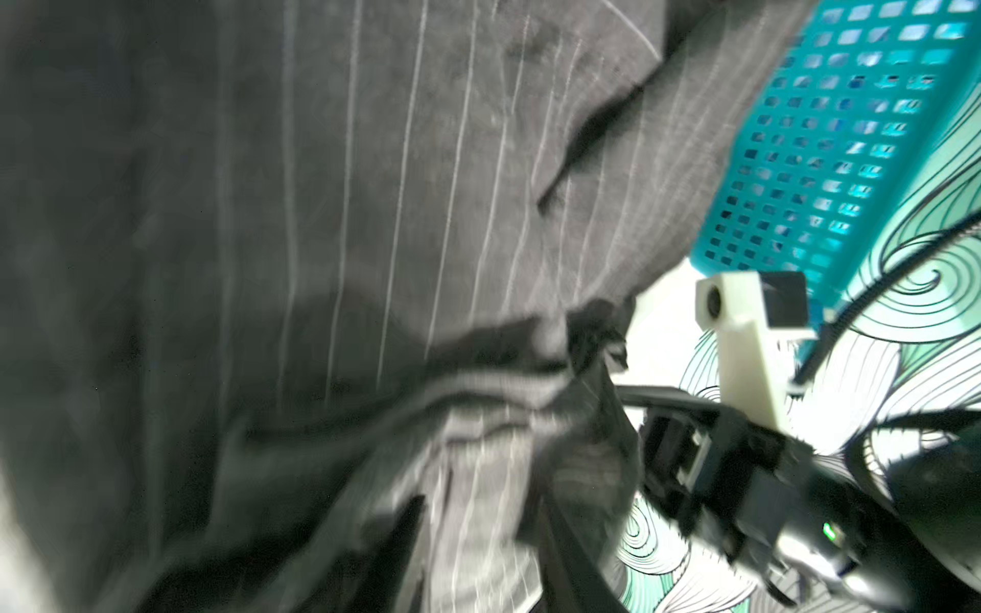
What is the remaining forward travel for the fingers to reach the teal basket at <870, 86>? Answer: About 6.8 in along the axis.
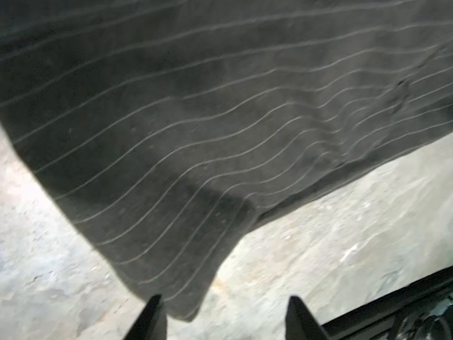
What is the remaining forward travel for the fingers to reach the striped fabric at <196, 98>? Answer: About 2.1 in along the axis.
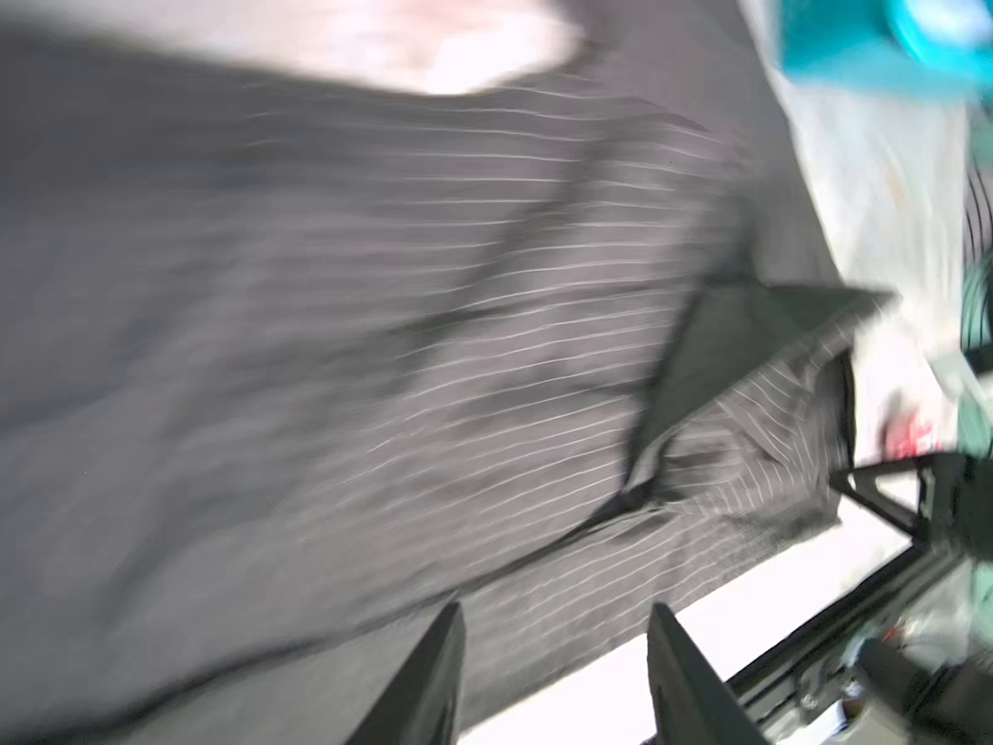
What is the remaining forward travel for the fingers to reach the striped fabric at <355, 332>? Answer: About 6.1 in along the axis.
